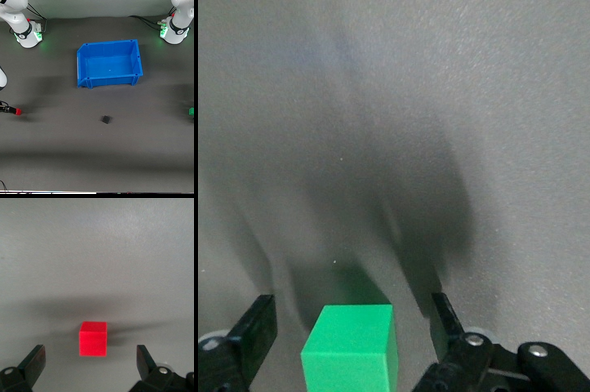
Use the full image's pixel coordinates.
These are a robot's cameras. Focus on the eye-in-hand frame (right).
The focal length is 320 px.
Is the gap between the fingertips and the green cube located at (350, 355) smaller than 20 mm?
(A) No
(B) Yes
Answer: (A) No
